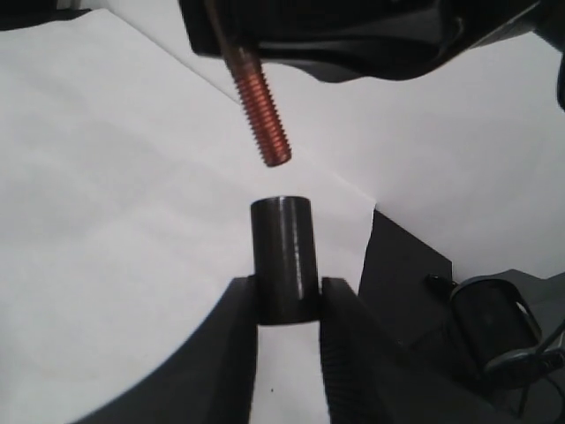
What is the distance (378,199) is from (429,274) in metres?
0.140

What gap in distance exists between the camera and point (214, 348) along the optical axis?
81 millimetres

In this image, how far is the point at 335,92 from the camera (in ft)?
2.127

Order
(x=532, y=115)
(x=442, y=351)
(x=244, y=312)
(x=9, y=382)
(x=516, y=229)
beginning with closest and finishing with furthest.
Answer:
(x=244, y=312) → (x=9, y=382) → (x=442, y=351) → (x=532, y=115) → (x=516, y=229)

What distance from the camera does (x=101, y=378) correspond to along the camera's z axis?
33.6cm

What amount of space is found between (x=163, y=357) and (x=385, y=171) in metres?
0.443

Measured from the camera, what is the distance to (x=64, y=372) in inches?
12.81

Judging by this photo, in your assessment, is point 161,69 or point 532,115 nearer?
point 532,115

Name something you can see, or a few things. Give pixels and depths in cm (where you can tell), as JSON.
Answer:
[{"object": "copper bolt", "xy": [264, 119]}, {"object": "black sleeve", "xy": [284, 246], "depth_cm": 11.4}]

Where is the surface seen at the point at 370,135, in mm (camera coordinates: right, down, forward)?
(132, -87, 661)

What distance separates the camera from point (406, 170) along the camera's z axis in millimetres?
671

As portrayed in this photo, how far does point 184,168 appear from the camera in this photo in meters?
0.554

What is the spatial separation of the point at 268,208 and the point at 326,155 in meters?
0.593

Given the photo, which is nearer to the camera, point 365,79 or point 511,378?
point 511,378

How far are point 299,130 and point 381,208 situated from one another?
0.614ft

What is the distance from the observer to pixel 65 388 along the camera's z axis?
31.8 centimetres

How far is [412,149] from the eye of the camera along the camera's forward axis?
648 millimetres

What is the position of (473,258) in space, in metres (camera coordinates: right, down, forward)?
(0.304, 0.104, 0.701)
